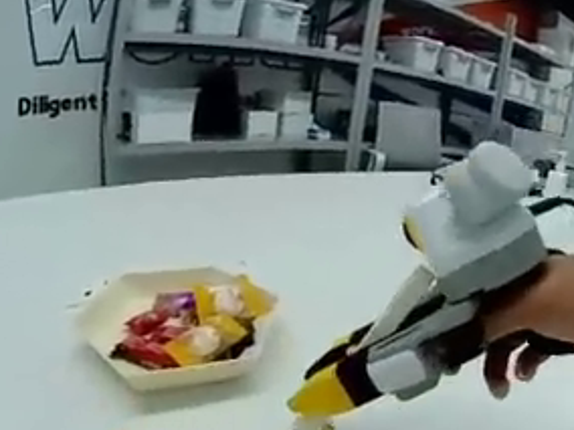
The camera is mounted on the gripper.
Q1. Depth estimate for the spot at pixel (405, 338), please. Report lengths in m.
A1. 0.224 m

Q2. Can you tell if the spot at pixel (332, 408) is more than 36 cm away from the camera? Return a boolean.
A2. false

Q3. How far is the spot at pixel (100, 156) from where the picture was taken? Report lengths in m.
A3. 2.510 m

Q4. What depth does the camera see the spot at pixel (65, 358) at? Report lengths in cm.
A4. 37.8 cm

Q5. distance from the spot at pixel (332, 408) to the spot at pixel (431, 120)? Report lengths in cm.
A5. 290.8 cm

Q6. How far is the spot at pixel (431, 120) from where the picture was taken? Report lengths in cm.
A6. 286.2 cm

